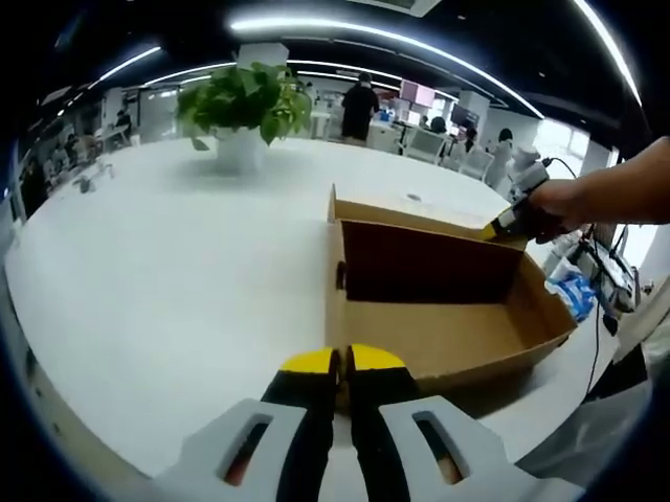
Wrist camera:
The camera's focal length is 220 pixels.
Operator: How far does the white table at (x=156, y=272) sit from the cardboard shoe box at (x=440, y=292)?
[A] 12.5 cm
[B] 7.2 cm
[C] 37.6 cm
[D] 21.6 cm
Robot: C
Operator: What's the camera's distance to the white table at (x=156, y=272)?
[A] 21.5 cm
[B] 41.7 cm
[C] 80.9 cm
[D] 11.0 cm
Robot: A
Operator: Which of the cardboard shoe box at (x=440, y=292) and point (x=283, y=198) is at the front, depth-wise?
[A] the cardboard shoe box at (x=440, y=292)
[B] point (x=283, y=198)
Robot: A
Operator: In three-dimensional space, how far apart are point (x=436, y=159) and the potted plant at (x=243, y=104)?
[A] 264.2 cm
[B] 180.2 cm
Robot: A
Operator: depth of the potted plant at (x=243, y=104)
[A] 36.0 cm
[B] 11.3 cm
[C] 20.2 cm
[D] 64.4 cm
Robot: A
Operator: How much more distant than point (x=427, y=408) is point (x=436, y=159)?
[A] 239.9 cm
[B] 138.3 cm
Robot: A
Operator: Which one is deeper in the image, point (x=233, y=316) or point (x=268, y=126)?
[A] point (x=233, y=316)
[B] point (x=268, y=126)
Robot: B
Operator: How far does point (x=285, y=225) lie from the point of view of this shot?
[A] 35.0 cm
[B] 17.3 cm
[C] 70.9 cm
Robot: A
